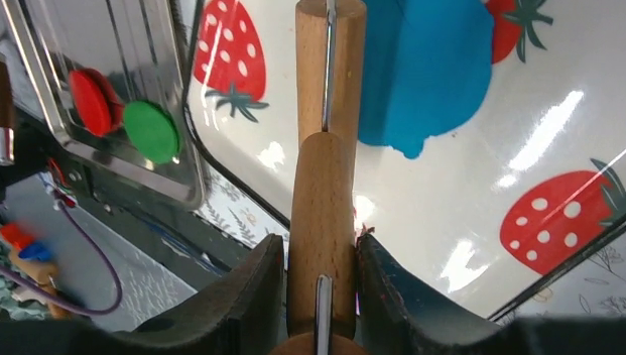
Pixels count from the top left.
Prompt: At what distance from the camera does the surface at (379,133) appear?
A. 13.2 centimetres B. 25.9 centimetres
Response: B

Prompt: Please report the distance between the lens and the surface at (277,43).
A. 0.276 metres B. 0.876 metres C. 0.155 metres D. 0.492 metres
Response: A

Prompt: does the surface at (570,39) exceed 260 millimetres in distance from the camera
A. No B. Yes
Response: A

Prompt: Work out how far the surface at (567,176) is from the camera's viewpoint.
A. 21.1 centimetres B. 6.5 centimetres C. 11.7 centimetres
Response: A

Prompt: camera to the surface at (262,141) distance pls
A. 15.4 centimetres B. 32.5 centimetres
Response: B

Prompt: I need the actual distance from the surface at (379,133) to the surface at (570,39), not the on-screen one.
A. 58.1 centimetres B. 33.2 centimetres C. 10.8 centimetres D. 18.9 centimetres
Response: C

